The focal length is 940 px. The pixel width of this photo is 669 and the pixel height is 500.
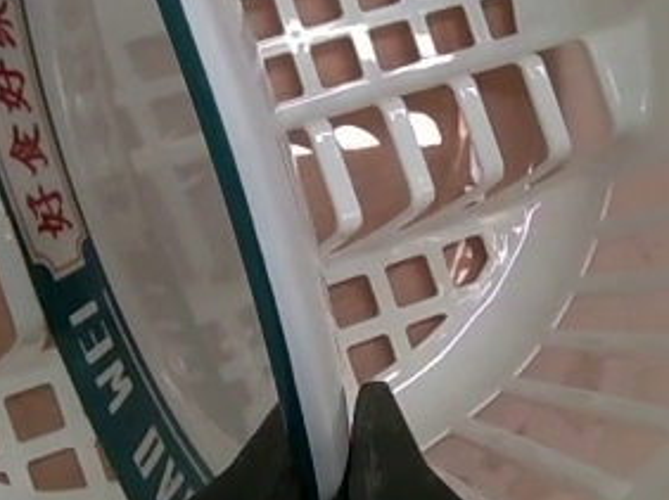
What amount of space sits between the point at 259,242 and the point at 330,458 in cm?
2.6

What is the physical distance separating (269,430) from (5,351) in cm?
18.3

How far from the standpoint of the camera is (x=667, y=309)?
251mm

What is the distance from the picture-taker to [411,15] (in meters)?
0.332

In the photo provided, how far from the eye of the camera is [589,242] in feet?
1.024

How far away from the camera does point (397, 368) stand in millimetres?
318

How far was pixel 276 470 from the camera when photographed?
0.104m

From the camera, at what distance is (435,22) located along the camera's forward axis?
1.094ft

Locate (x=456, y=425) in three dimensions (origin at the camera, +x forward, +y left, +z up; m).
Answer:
(0.300, -0.039, -0.057)

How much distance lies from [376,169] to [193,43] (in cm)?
18.3

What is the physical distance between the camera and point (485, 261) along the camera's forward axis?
1.077ft

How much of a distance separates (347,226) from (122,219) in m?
0.085

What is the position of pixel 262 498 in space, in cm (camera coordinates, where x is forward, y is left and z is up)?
(9.6, 0.7, -2.6)

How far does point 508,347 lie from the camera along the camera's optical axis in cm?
31.3

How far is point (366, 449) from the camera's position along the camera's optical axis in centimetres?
11.1

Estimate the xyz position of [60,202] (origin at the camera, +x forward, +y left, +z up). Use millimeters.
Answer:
(219, 63, 11)

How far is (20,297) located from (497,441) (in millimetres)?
146
